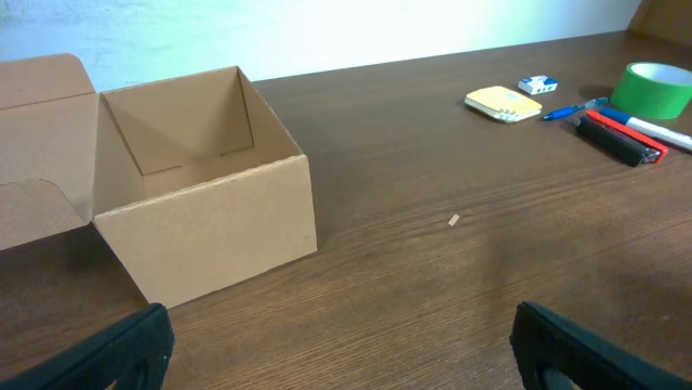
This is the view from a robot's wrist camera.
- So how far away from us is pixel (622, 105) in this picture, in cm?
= 52.3
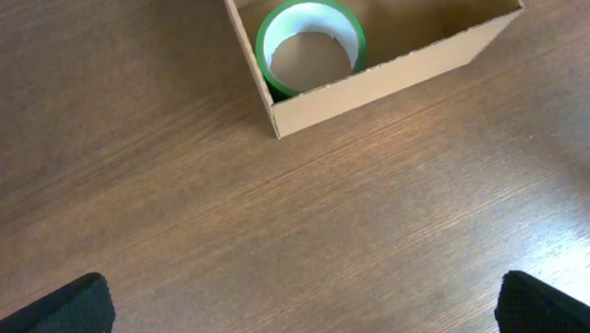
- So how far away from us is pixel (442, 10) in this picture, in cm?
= 36.4
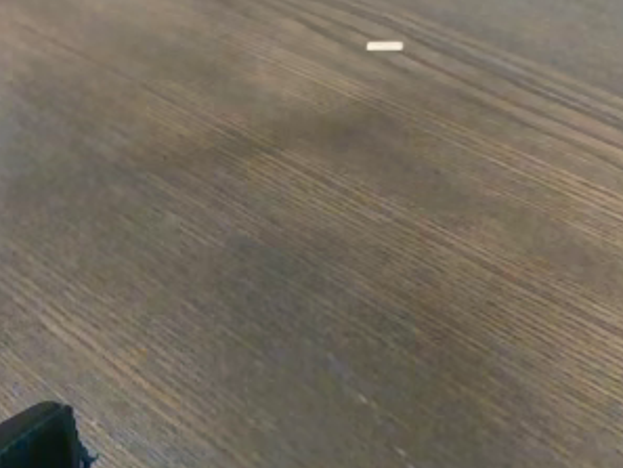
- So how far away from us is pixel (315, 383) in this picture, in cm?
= 22.7
